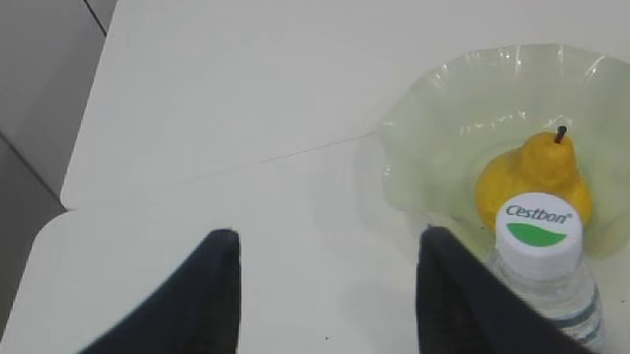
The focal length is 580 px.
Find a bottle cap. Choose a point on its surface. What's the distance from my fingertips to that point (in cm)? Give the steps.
Where the fingertips would meet: at (327, 270), depth ≈ 12.0 cm
Bottle cap: at (539, 227), depth ≈ 22.7 cm
Ahead = object depth − fingertip depth = 22.7 − 12.0 = 10.7 cm
Right of the fingertips ≈ 8.4 cm
Down from the fingertips ≈ 1.1 cm
Distance = √(ahead² + right² + down²) = √(10.7² + 8.4² + 1.1²) = 13.6 cm
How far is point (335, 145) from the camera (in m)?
0.544
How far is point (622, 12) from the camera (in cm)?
58.7
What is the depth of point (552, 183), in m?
0.374
